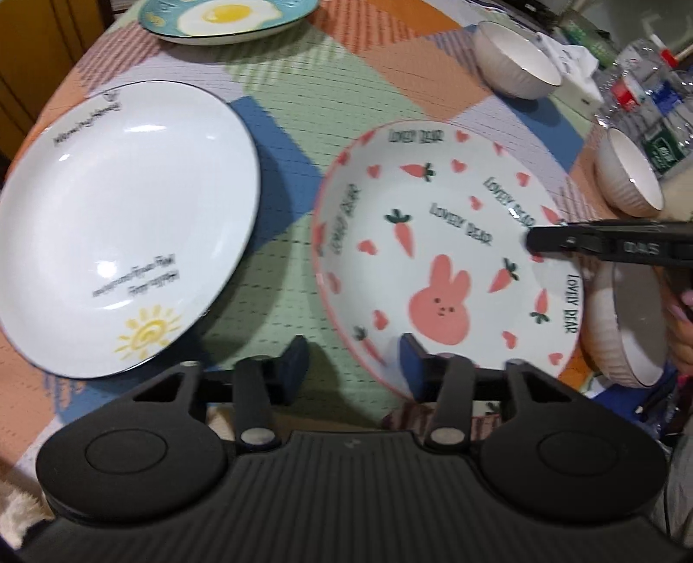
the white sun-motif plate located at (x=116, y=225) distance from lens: 16 cm
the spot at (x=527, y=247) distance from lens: 22 cm
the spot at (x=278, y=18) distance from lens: 26 cm
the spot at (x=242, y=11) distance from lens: 25 cm
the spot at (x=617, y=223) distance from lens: 15 cm
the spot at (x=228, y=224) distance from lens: 16 cm
